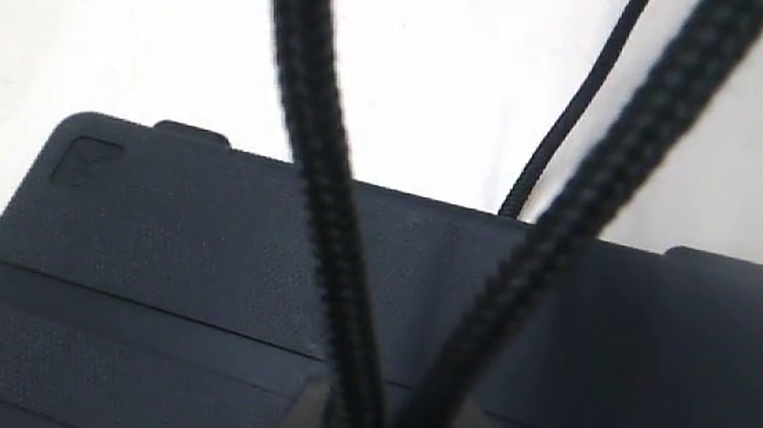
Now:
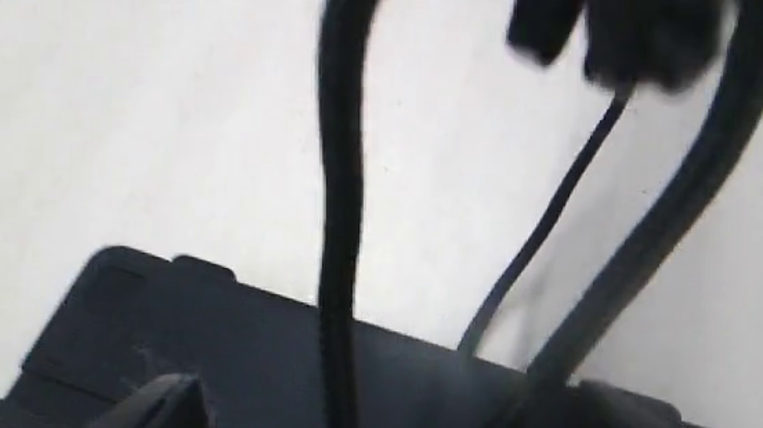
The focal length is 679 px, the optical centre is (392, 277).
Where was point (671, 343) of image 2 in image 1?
[752, 204]
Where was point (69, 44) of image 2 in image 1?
out of view
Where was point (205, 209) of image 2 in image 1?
[193, 77]
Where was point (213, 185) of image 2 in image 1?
[201, 49]
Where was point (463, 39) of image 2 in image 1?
out of view
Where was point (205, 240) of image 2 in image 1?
[195, 114]
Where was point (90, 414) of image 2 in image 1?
[68, 308]
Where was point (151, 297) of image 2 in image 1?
[131, 169]
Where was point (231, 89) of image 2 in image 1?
out of view
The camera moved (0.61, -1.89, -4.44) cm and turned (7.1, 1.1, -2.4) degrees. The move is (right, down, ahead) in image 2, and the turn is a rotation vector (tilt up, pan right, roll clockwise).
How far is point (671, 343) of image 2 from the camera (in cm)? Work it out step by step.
Match in image 1: (752, 204)
Lens distortion: small
Without the rotation = (752, 204) rotated by (-7.1, -1.1, 2.4) degrees = (735, 303)
Disparity in x = 735 − 671 = 64 px
Pixels from centre = 735 − 392 = 343 px
Depth = (focal length × move right − pixels from centre × move ahead) / disparity = (679 × 0.61 − 343 × (-4.44)) / 64 = (414.19 − (-1522.92)) / 64 = 1937.11 / 64 = 30.3 cm
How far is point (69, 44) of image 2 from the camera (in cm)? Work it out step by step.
Match in image 1: out of view, so can't triangulate
Estimated depth ≈ 43.1 cm
